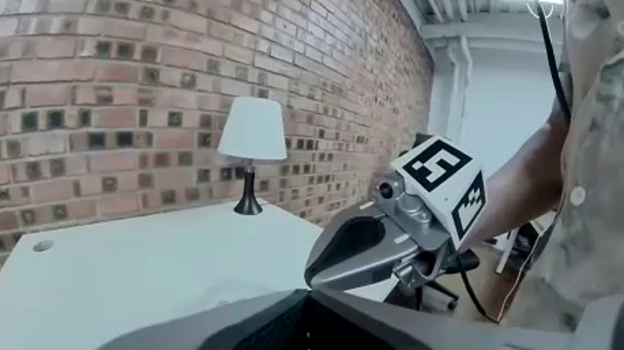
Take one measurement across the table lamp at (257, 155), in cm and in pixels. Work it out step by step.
Actual size: about 17.7 cm
Edge pixels: (224, 155), (286, 155)
Size in pixels = 286 - 224 = 62 px
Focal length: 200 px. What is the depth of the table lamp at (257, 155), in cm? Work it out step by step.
Depth = focal length * actual size / size in pixels = 200 * 17.7 / 62 = 57.1 cm
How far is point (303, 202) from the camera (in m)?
1.021
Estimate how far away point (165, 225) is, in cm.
48.5
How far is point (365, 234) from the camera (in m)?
0.213
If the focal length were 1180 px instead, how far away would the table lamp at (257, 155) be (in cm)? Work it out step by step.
Depth = focal length * actual size / size in pixels = 1180 * 17.7 / 62 = 336.9 cm
